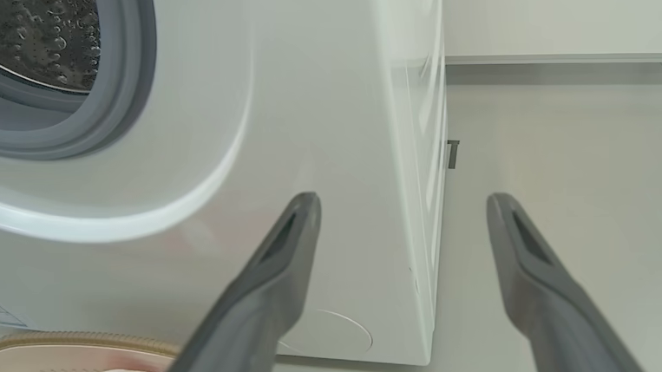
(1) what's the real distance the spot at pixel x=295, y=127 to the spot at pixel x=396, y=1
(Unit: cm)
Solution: 9.6 cm
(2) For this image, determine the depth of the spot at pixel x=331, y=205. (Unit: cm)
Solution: 30.6 cm
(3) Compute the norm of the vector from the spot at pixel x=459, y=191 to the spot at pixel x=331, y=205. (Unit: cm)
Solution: 43.0 cm
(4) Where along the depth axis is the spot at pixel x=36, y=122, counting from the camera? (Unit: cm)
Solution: 36.0 cm
